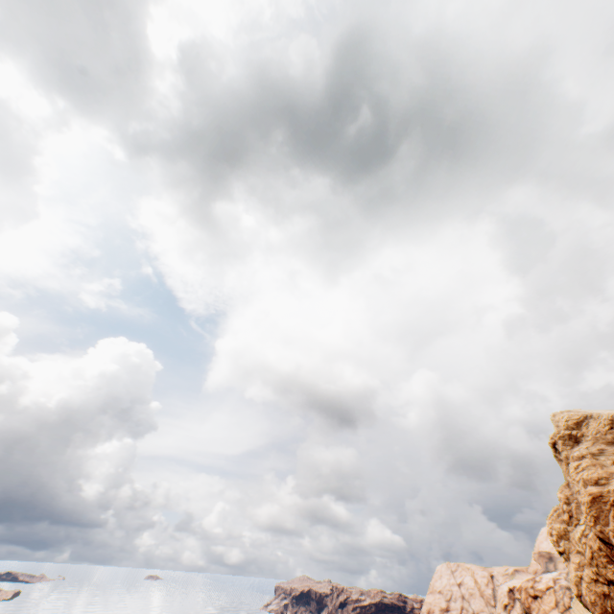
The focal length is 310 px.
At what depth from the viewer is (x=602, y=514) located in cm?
2466

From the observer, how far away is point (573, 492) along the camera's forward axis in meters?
30.9

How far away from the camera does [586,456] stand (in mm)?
33938

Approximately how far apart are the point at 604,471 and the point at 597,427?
26.3 feet

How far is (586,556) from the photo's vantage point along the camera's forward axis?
2567cm

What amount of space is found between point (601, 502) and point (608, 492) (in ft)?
3.28

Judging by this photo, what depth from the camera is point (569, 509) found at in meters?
29.9

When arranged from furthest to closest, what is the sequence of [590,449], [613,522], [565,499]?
[590,449] > [565,499] > [613,522]

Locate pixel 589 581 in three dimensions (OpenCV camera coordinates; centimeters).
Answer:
(2305, 2242, 2505)

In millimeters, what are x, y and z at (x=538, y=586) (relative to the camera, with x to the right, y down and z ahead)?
(60139, 72590, 79688)

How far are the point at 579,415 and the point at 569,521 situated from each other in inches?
534

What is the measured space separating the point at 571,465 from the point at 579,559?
8616 millimetres

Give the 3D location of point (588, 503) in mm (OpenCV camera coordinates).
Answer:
(23388, 16296, 25500)

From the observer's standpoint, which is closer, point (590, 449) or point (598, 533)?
point (598, 533)

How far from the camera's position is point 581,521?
28.2m

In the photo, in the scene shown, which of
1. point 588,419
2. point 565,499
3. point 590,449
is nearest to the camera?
point 565,499

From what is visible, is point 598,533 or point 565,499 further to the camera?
point 565,499

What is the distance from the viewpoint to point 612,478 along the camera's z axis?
28125 millimetres

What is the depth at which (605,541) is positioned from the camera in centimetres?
2417

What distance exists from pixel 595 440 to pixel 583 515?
1296 centimetres

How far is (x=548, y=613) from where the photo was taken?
75438 mm

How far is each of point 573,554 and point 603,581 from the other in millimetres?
3970
